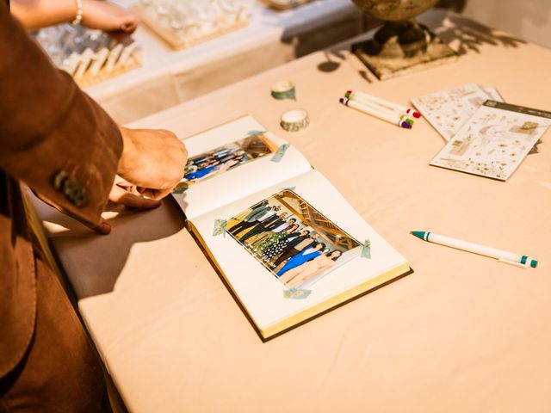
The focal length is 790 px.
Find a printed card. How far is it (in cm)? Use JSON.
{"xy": [453, 107], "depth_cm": 106.0}
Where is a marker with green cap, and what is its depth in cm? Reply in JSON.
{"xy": [477, 249], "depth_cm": 84.0}
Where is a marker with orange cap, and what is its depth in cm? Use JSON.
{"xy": [380, 102], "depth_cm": 108.1}
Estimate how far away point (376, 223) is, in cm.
89.5
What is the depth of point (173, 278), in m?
0.876
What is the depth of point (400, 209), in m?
0.910
